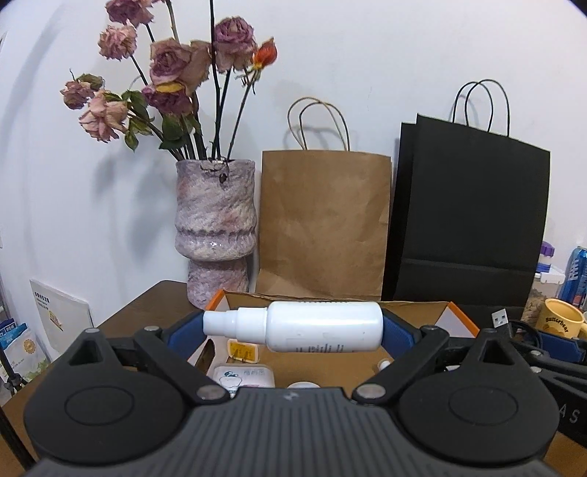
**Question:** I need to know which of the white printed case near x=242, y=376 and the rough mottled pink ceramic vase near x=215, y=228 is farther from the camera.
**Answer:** The rough mottled pink ceramic vase

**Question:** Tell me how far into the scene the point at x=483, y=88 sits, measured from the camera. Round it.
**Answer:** 36cm

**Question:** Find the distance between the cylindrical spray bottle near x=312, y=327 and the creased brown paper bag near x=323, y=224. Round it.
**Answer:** 29cm

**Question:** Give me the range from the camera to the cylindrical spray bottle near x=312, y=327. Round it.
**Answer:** 13cm

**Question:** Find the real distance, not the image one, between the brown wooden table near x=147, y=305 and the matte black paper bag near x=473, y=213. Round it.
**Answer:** 54cm

